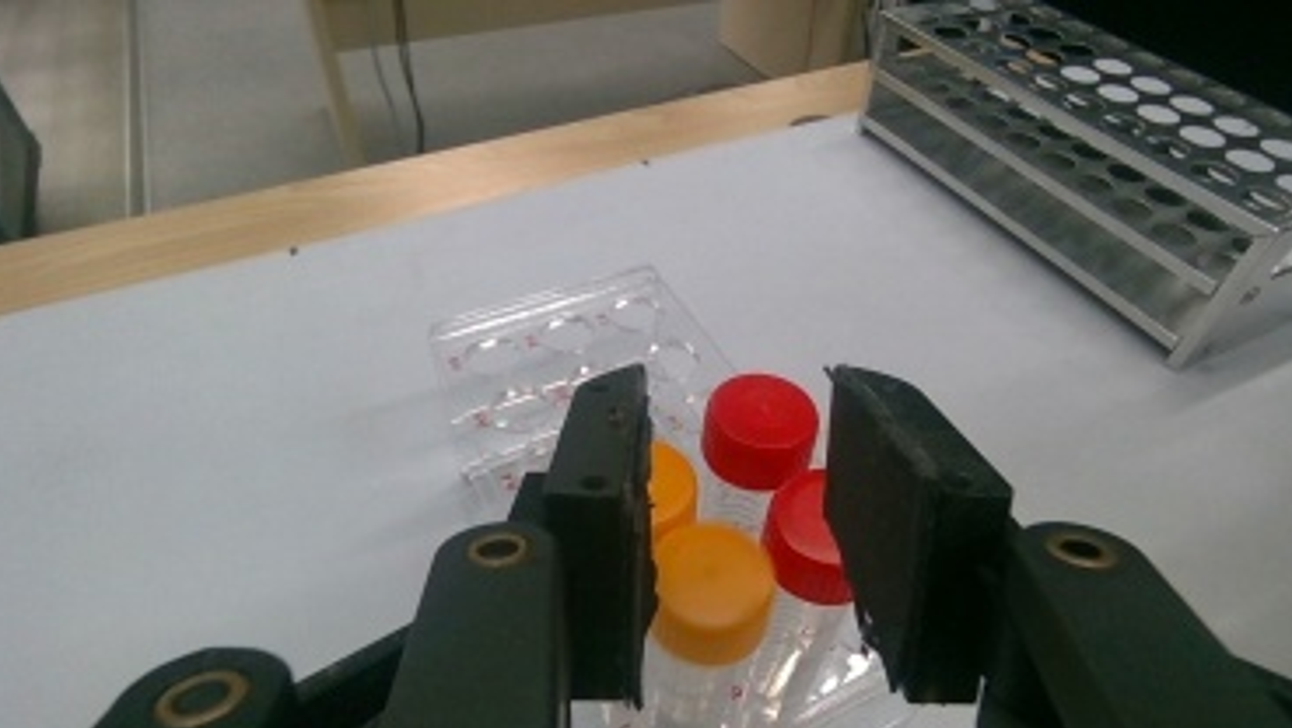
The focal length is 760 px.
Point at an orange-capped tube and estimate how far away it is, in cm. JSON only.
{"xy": [712, 589], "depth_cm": 12.3}
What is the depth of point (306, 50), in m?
2.172
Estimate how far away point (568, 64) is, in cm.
213.7
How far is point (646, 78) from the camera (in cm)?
209.9
